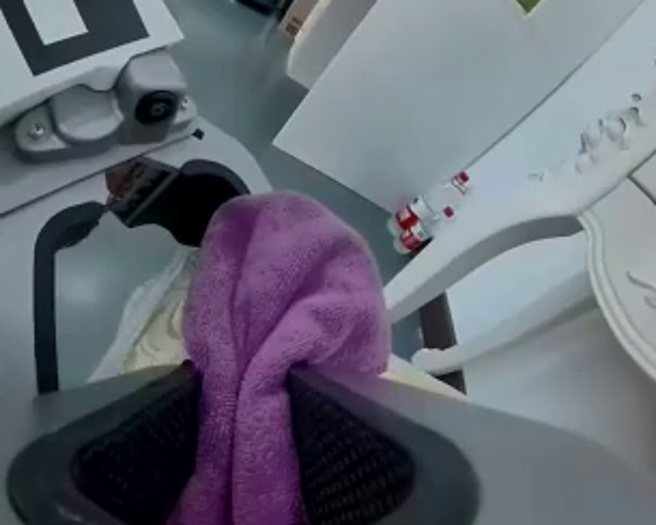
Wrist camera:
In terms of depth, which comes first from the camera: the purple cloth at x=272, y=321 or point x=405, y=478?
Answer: It looks like point x=405, y=478 is nearer.
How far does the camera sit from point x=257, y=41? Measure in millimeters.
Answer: Somewhere near 1376mm.
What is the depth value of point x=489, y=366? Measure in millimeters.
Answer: Depth: 779mm.
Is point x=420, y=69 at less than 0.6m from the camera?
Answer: No.
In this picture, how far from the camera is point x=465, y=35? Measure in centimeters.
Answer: The camera is 73.0cm from point x=465, y=35.
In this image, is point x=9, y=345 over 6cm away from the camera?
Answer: Yes.
